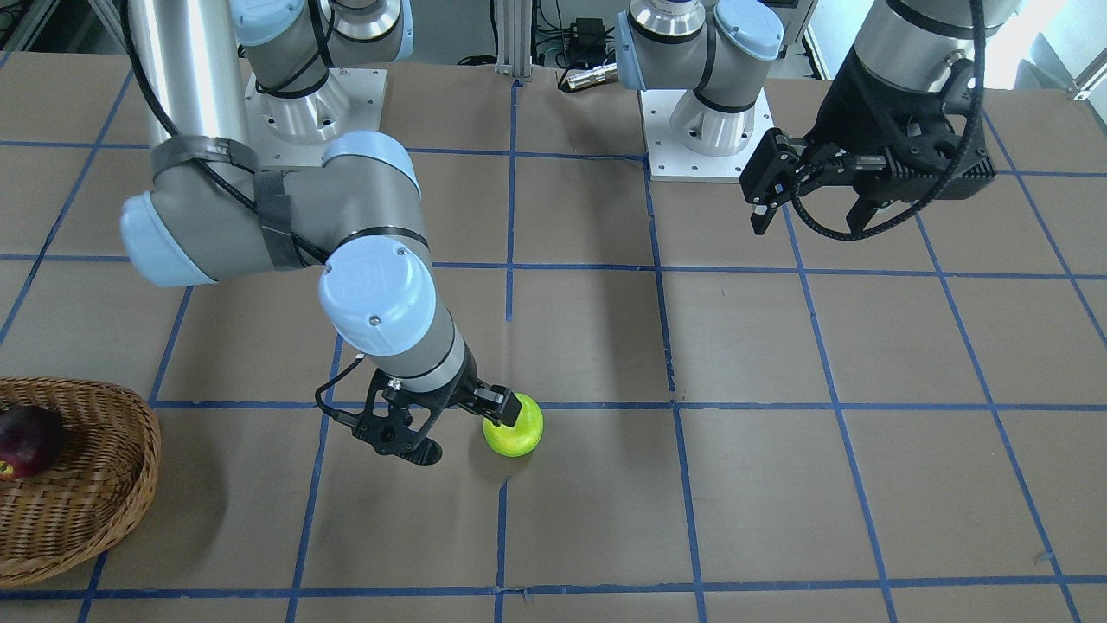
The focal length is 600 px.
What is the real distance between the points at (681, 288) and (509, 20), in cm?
58.1
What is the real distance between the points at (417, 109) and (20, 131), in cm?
68.5
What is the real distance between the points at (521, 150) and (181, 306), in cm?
60.9
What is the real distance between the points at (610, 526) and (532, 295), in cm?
36.3
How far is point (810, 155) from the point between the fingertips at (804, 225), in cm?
10.3
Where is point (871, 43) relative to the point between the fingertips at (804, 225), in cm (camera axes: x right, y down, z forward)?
-2.4, -9.3, -16.4
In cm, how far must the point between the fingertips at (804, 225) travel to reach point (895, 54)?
19.2
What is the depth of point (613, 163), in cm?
108.9
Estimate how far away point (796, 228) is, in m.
1.039
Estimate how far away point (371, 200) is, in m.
0.473
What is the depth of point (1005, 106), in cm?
122.3
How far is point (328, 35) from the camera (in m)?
0.912
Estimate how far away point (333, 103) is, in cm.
105.1
